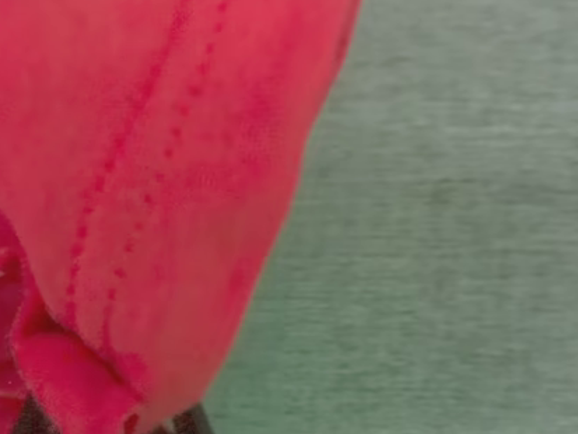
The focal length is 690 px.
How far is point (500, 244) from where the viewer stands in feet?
0.428

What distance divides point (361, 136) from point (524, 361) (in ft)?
0.167

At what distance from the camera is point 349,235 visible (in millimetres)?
124

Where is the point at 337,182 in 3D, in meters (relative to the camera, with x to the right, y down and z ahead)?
(0.007, -0.006, 0.122)

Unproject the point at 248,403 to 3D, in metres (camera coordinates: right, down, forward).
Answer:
(-0.007, 0.034, 0.124)

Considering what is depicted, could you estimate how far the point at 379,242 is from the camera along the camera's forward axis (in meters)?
0.125

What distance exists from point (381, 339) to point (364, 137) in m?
0.035

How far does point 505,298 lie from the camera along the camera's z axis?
0.132 metres

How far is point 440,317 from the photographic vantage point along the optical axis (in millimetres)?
130

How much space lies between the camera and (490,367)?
13.4 cm

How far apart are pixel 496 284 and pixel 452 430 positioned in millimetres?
28

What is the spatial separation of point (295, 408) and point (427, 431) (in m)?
0.025

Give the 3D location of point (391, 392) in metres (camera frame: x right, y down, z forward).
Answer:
(0.018, 0.032, 0.130)

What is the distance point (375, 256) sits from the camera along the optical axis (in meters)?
0.125

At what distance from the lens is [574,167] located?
132 mm

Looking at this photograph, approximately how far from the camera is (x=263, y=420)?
0.125 metres
